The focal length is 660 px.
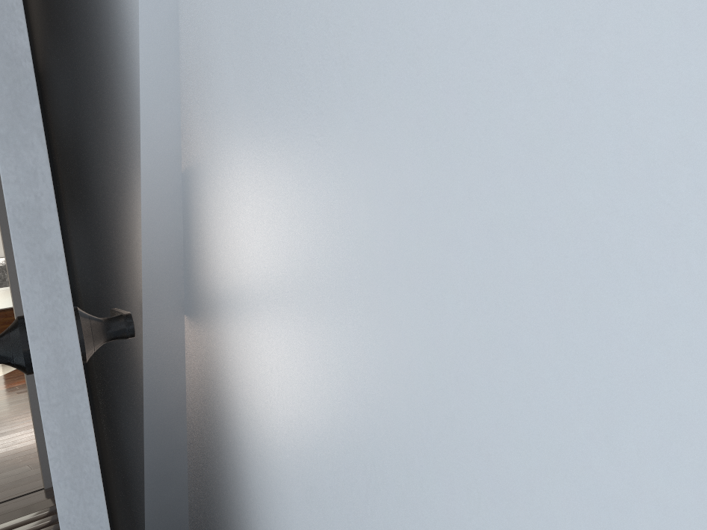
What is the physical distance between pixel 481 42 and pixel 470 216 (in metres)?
0.07

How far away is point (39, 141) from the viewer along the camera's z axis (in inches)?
25.1

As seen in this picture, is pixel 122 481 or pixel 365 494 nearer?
pixel 365 494

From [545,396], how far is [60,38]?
3.67ft

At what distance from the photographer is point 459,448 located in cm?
32

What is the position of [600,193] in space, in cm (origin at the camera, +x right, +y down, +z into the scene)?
(8, -2, 21)

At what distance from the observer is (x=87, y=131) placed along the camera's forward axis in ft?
3.40

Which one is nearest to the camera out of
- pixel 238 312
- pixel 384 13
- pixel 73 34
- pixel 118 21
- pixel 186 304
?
pixel 384 13

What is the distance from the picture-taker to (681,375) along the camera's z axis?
0.63ft

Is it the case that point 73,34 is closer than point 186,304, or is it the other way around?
point 186,304

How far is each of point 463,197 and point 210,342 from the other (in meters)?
0.57

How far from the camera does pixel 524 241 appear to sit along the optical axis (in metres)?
0.25

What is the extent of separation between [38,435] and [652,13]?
149 inches

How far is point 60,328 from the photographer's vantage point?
2.11ft

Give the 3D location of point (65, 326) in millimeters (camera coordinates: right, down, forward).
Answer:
(-266, 57, 645)

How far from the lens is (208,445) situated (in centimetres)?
90

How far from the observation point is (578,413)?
235mm

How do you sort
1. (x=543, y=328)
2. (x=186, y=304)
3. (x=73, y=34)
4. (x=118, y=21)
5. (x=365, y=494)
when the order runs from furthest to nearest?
(x=73, y=34), (x=186, y=304), (x=118, y=21), (x=365, y=494), (x=543, y=328)

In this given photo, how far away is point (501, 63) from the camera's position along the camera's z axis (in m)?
0.24

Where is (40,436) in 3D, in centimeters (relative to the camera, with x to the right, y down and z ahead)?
(-154, 85, 346)

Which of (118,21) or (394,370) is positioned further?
(118,21)

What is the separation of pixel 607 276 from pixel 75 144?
1105 millimetres

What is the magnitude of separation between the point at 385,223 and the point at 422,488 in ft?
0.48
